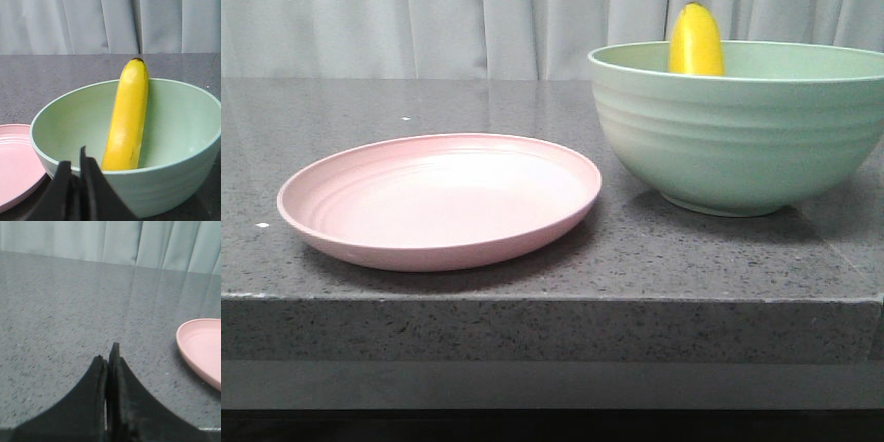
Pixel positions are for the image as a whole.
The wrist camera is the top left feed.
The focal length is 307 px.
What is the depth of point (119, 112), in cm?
37.2
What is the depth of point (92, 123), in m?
0.417
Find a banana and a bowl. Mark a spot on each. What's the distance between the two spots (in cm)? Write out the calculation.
Banana: pixel (127, 119), depth ~ 36.5 cm
Bowl: pixel (168, 175), depth ~ 24.5 cm
Offset in the image plane ~ 3.7 cm
Depth offset = 36.5 - 24.5 = 12.0 cm
Total distance = sqrt(offset in the image plane**2 + depth offset**2) = sqrt(3.7**2 + 12.0**2) = 12.6 cm
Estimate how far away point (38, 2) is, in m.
0.903
